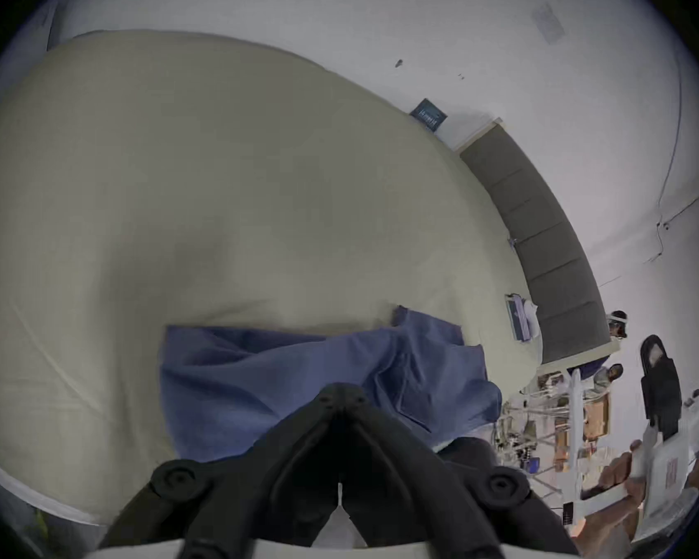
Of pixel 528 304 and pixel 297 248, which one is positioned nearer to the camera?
pixel 297 248

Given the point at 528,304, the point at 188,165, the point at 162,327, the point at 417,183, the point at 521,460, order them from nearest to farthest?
1. the point at 162,327
2. the point at 188,165
3. the point at 417,183
4. the point at 528,304
5. the point at 521,460

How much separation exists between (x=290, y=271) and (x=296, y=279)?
12 millimetres

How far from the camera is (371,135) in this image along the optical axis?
1.686 feet

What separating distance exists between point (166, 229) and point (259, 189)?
12.2 cm

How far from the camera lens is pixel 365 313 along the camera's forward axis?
0.929 ft

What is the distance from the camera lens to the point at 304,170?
319 mm

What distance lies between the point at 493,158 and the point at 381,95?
24.13 inches

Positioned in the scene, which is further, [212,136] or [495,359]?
[495,359]

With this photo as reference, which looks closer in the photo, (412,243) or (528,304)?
(412,243)

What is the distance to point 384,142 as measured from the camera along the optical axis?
0.543 meters

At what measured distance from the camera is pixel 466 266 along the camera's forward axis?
0.503 metres

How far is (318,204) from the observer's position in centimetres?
30.6

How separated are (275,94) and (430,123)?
37.17 inches

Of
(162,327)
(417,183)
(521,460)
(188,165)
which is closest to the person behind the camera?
(162,327)

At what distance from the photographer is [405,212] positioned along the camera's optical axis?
0.434 meters

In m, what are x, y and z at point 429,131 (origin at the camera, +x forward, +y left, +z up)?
(0.977, -0.400, 0.740)

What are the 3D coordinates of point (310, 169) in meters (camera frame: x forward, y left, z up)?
(0.328, 0.059, 0.168)

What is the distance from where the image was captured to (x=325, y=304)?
9.96 inches

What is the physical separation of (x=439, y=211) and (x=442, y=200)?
0.230 ft

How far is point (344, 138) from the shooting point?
16.93 inches

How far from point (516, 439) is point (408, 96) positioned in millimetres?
2507

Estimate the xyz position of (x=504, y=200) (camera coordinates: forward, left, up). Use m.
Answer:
(0.861, -0.690, 0.358)
